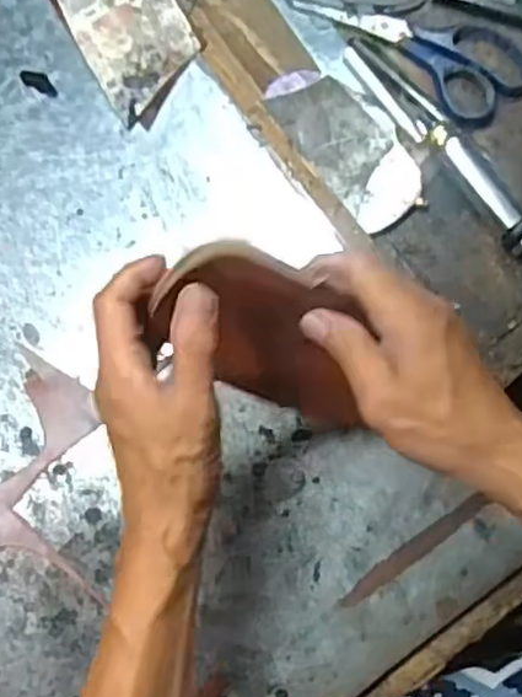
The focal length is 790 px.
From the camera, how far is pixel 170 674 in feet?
1.207

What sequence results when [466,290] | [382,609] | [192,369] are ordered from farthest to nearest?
[466,290], [382,609], [192,369]

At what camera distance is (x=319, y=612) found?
475 millimetres

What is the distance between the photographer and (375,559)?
479mm

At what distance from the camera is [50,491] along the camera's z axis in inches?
19.79

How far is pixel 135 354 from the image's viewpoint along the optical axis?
394mm

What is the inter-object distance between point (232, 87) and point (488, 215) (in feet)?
0.639

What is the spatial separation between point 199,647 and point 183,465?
161mm

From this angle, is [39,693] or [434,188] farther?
[434,188]

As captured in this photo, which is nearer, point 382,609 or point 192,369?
point 192,369

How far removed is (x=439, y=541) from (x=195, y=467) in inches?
7.22

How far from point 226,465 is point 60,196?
0.684 ft

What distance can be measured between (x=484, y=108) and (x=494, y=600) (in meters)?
0.341

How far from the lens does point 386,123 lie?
558mm

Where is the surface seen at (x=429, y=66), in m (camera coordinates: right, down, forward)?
(0.122, -0.201, 0.568)

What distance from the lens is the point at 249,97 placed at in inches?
21.62

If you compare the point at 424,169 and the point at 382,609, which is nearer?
the point at 382,609

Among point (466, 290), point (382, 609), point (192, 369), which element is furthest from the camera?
point (466, 290)

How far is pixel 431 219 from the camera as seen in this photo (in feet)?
1.807

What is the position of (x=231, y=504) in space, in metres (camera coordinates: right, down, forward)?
(-0.018, 0.100, 0.496)

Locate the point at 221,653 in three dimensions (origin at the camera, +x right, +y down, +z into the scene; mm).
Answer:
(-23, 187, 475)

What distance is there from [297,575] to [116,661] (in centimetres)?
15.1

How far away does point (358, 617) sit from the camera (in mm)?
472
